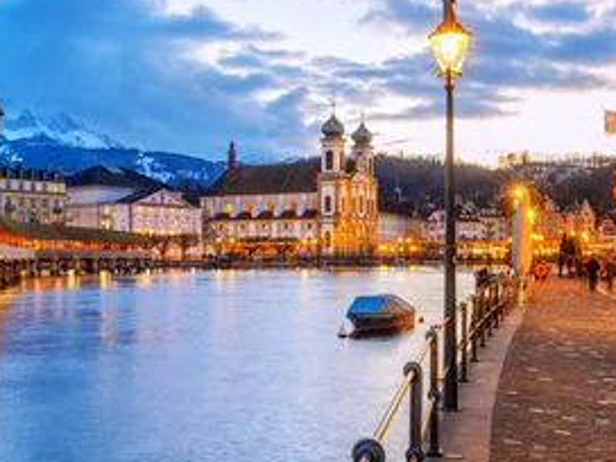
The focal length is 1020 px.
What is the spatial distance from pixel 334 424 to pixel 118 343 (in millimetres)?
16380

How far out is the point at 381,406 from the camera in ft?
61.0

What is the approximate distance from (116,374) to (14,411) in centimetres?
563

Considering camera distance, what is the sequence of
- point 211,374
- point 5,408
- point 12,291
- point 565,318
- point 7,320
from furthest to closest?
1. point 12,291
2. point 7,320
3. point 565,318
4. point 211,374
5. point 5,408

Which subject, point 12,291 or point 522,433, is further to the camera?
point 12,291

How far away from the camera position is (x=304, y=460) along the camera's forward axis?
13711 mm

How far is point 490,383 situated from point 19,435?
23.7 feet

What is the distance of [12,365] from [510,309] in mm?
15559

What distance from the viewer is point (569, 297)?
42541mm

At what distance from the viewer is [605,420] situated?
11.8 m

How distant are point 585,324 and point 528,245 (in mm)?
15099

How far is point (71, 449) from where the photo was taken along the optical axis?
1449 cm

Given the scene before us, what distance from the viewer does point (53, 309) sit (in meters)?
49.0

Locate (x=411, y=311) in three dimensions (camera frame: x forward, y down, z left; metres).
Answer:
(37.31, 2.93, -3.71)

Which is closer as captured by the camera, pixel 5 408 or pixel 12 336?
pixel 5 408

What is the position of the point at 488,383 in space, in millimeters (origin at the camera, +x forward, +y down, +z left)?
(14511, 2155, -2521)

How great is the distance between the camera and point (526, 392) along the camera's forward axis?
45.6 feet

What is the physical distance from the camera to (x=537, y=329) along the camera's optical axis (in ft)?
82.6

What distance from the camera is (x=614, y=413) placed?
12.3 metres

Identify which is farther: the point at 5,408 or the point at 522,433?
the point at 5,408

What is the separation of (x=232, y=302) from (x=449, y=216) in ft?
144

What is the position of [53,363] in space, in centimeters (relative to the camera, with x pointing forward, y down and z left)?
(2595, 343, 660)

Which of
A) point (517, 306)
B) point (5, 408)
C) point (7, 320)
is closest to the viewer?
point (5, 408)
